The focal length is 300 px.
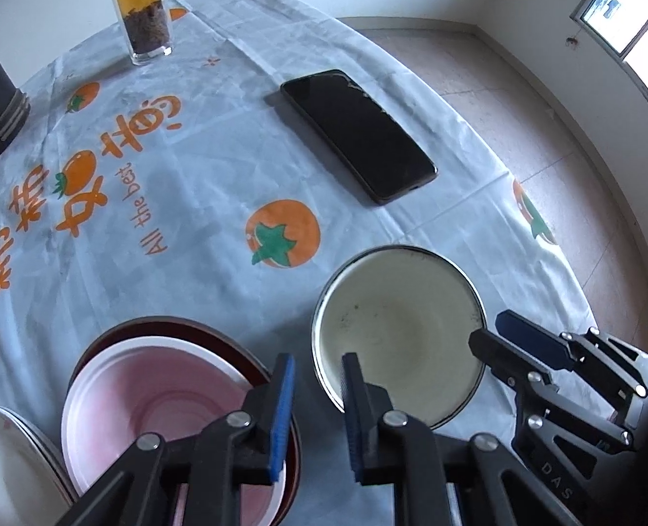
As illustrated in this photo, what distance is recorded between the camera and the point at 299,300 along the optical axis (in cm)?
19.9

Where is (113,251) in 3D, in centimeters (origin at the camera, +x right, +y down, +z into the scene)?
(-16.5, -1.2, 19.2)

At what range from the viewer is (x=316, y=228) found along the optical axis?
219 millimetres

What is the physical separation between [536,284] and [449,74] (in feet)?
7.176

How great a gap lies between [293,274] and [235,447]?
0.145m

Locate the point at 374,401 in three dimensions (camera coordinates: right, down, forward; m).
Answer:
(0.017, 0.045, 0.088)

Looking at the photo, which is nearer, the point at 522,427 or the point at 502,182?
the point at 522,427

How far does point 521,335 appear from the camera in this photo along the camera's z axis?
0.150 meters

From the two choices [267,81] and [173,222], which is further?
[267,81]

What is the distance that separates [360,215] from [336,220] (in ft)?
0.067

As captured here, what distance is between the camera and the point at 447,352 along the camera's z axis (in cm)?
16.8

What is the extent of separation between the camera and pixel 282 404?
0.283 ft

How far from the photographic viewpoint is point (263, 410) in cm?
8.1

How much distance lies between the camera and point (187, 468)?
58 mm

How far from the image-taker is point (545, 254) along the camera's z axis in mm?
247

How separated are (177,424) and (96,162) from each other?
0.816ft

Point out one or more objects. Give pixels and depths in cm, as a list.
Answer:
- white enamel bowl (399, 329): 18.9 cm
- pink plastic bowl (165, 412): 14.9 cm

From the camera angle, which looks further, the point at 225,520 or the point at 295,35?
the point at 295,35
